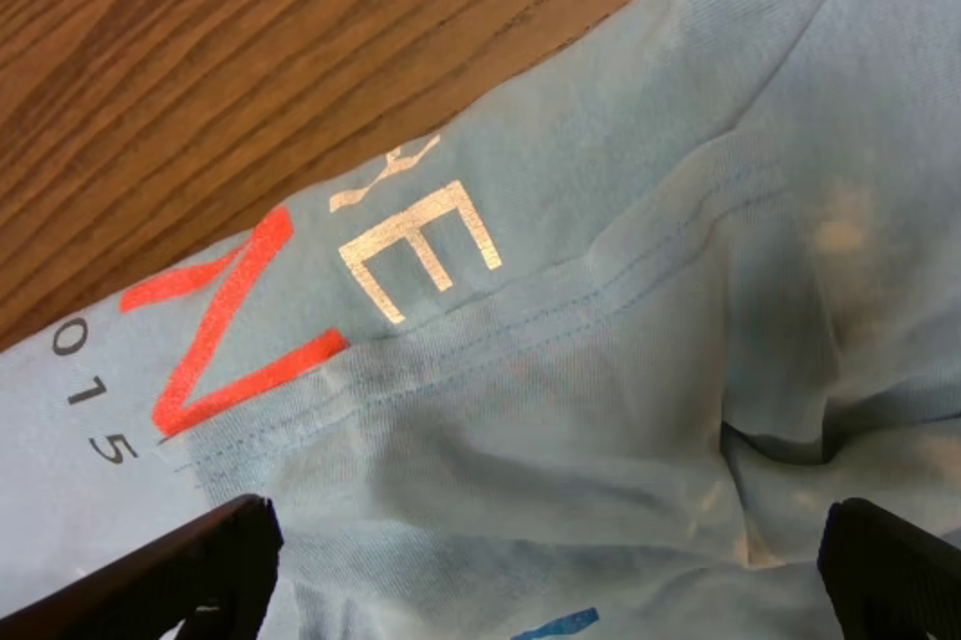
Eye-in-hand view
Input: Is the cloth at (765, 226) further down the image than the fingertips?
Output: no
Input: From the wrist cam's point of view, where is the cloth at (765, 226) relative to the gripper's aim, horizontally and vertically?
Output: right: 4.6 cm and up: 3.6 cm
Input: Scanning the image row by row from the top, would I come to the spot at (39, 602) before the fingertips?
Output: no
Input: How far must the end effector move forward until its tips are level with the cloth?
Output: 5.1 cm
